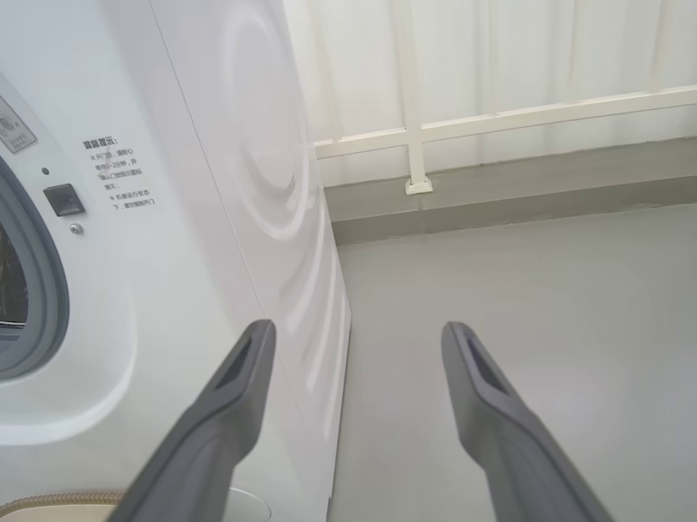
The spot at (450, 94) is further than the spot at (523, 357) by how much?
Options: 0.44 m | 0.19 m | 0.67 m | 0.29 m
0.44 m
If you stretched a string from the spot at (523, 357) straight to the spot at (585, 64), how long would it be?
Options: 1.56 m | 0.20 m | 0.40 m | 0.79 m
0.79 m
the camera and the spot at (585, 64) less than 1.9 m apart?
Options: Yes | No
Yes
